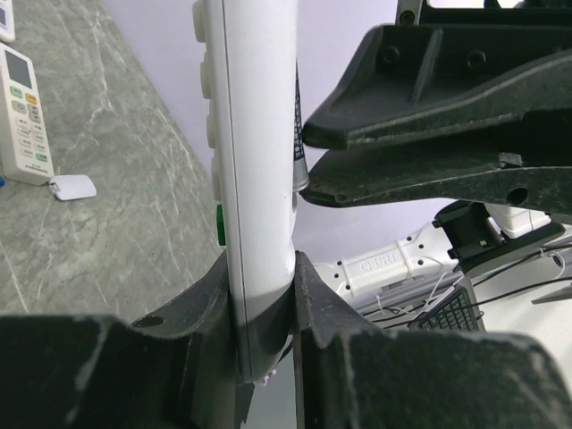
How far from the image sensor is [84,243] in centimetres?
35.9

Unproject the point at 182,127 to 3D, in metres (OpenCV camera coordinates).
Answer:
(-0.210, -0.184, 0.718)

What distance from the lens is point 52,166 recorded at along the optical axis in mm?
339

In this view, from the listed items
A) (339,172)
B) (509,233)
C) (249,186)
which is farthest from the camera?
(509,233)

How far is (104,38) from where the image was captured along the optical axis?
1.879 feet

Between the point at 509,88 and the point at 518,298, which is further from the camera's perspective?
the point at 518,298

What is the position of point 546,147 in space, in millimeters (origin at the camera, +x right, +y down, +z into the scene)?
(90, -24, 119)

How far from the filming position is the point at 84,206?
380 mm

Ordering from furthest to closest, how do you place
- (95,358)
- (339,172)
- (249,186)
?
1. (339,172)
2. (249,186)
3. (95,358)

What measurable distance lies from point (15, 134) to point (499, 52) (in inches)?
14.84

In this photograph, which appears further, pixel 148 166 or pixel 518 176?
pixel 148 166

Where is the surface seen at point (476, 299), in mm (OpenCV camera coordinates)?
(419, 181, 758)

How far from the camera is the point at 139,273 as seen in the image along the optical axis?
41.3cm

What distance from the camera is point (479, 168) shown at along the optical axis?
111mm

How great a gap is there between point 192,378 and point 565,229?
0.501m

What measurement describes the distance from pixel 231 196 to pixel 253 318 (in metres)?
0.039

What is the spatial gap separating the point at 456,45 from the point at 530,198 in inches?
2.42

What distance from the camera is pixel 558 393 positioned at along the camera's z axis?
0.096ft

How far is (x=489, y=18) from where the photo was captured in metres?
0.137

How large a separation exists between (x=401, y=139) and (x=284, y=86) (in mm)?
41

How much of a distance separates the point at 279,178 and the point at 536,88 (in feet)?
0.272

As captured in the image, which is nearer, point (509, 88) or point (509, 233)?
point (509, 88)

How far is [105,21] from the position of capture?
60.5 cm
